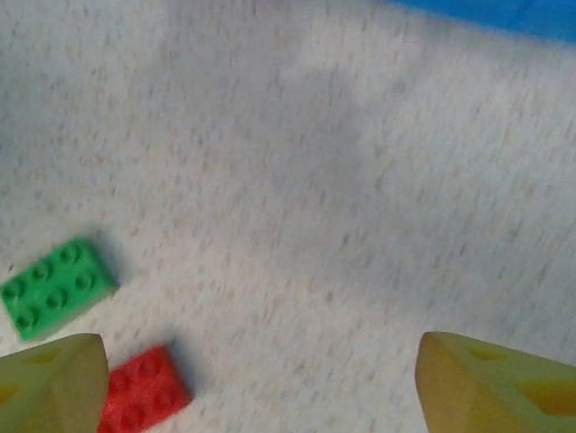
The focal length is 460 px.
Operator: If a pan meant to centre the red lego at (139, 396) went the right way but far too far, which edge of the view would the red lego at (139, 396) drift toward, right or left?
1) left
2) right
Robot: 2
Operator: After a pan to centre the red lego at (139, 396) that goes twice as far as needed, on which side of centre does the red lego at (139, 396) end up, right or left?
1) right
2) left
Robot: 1
